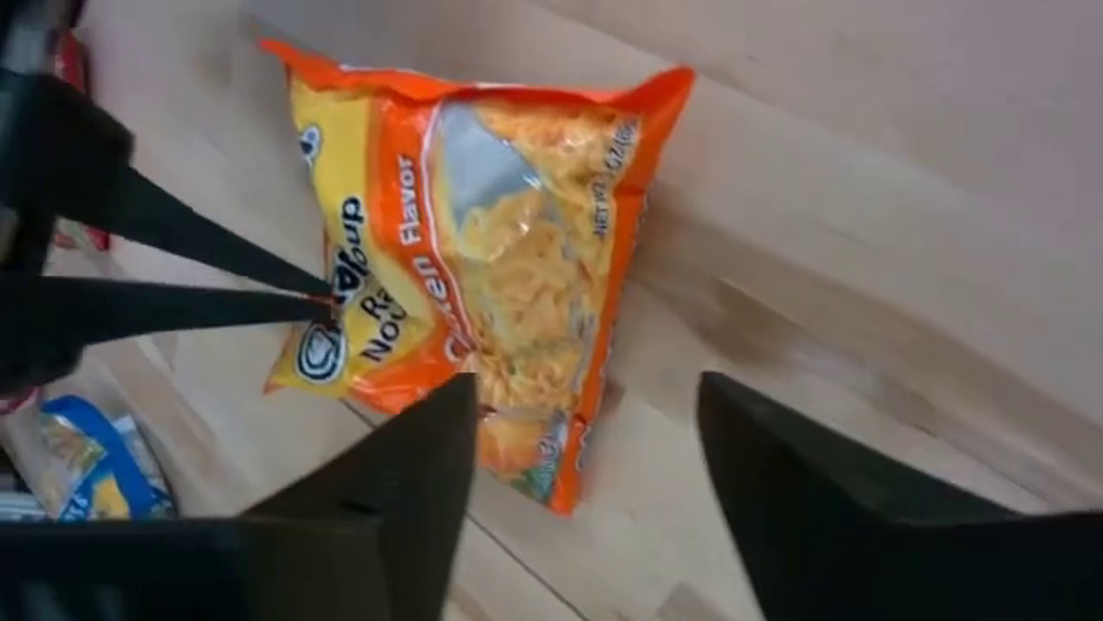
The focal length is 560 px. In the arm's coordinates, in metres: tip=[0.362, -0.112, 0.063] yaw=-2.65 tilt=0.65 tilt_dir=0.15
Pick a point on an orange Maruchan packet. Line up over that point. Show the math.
Orange Maruchan packet: pixel (485, 178)
Going straight down, the gripper lands at: (711, 350)
Gap right in the image: about -0.042 m
Gap up in the image: about 0.045 m
Image right, in the arm's axes = (cos(yaw), sin(yaw)) = (cos(-2.65), sin(-2.65)) = (-0.882, -0.472)
Image up, in the arm's axes = (-sin(yaw), cos(yaw)) = (0.472, -0.882)
Move = gap right * image right + gap up * image up = -0.042 * (-0.882, -0.472) + 0.045 * (0.472, -0.882) = (0.058, -0.020) m
Target = tip + move = (0.362, -0.112) + (0.058, -0.020) = (0.420, -0.132) m
Distance to move = sqrt(0.058^2 + (-0.020)^2) = 0.061 m
Lined up to begin with (within 0.02 m)? 0.061 >= 0.02, so no
